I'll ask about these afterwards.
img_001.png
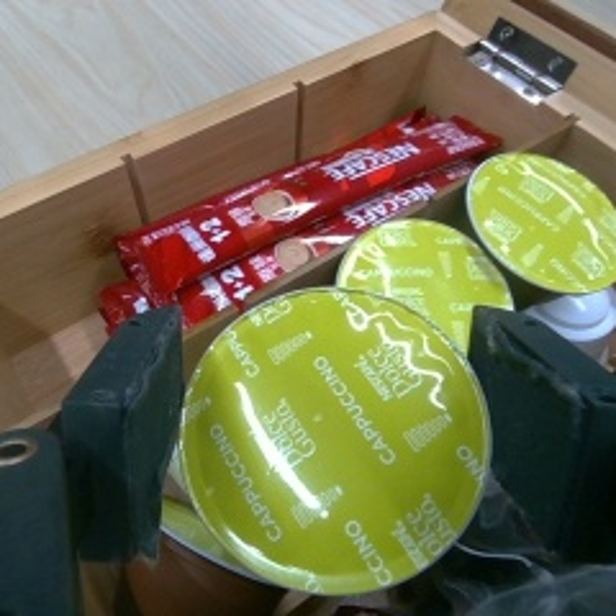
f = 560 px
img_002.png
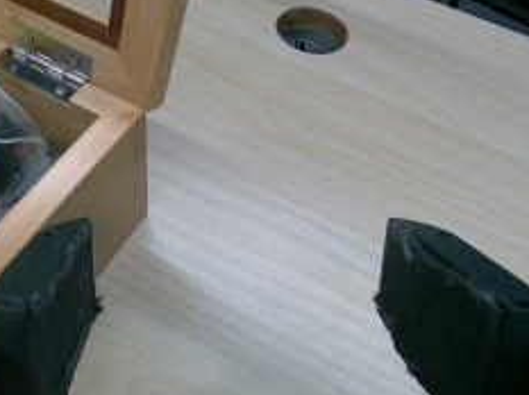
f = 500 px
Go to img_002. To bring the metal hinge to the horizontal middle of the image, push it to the right.
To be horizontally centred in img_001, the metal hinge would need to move left.
